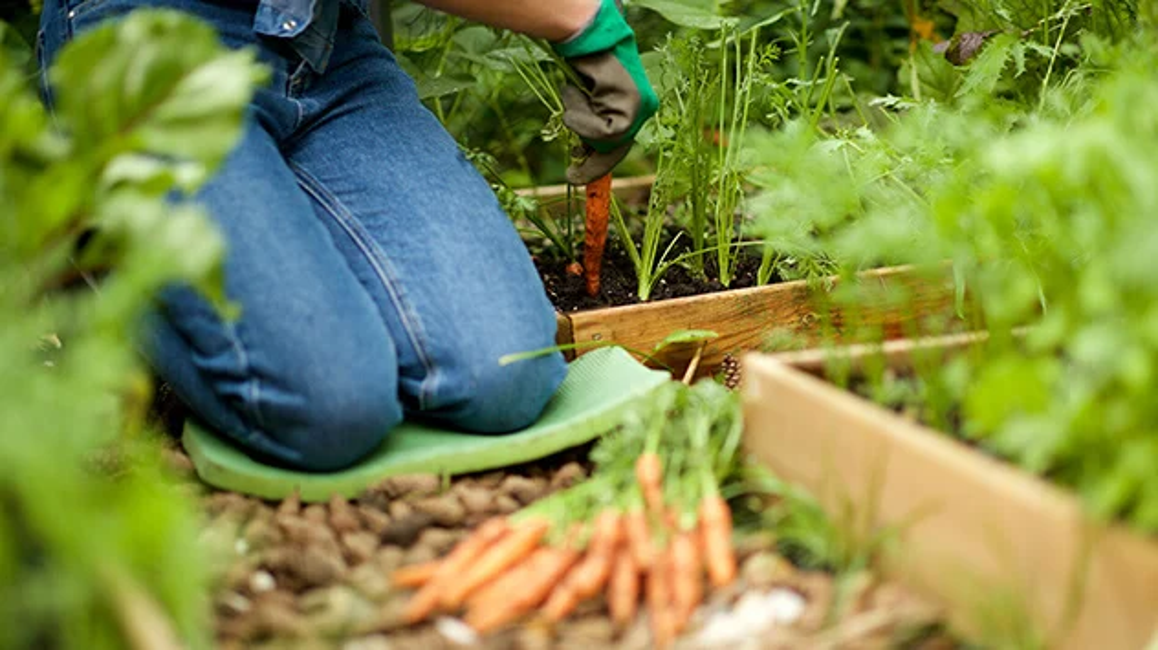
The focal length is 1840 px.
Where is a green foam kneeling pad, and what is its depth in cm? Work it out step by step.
Position in the image: (444, 447)
Edge pixels: (209, 484), (667, 378)
Apparent span = √((667 - 209)² + (484 - 378)²) = 470 px
Physical span ≈ 39.7 cm
Distance from the camera = focal length · physical span / apparent span = 1840 · 39.7 / 470 = 155.4 cm
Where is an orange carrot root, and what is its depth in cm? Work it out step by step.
Position in the image: (596, 229)
Edge pixels: (590, 295), (603, 176)
Apparent span = √((603 - 590)² + (295 - 176)²) = 120 px
Physical span ≈ 11.7 cm
Distance from the camera = focal length · physical span / apparent span = 1840 · 11.7 / 120 = 179.4 cm
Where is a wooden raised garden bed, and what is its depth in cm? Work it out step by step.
Position in the image: (755, 319)
Edge pixels: (557, 337), (953, 297)
Apparent span = √((953 - 557)² + (337 - 297)²) = 398 px
Physical span ≈ 37.9 cm
Distance from the camera = focal length · physical span / apparent span = 1840 · 37.9 / 398 = 175.2 cm
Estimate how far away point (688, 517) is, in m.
1.349
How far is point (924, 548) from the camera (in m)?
1.268
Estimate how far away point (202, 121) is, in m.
1.229
